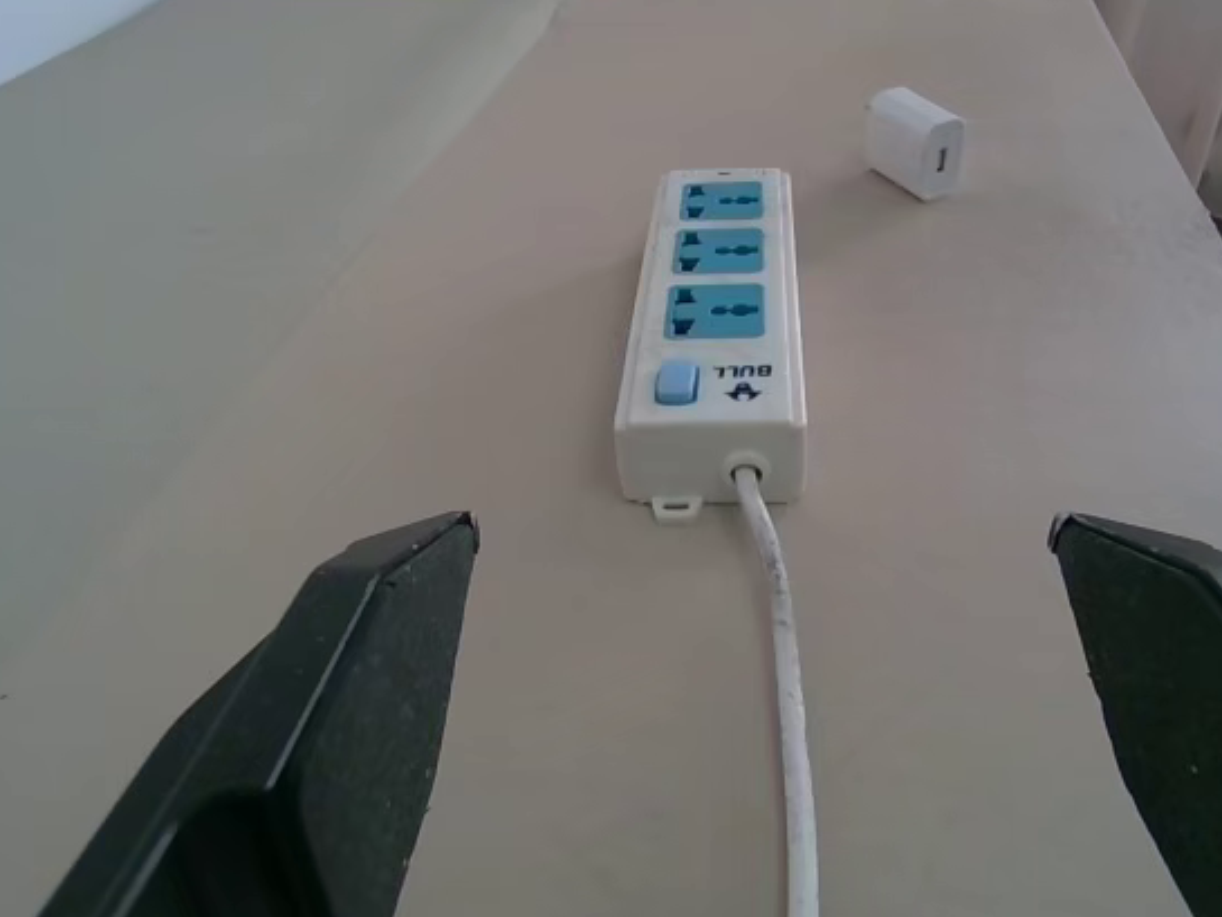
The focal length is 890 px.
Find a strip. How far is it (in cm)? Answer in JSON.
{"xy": [711, 326], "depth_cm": 28.1}
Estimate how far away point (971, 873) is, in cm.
19.0
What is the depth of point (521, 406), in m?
0.322
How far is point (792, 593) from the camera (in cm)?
24.7
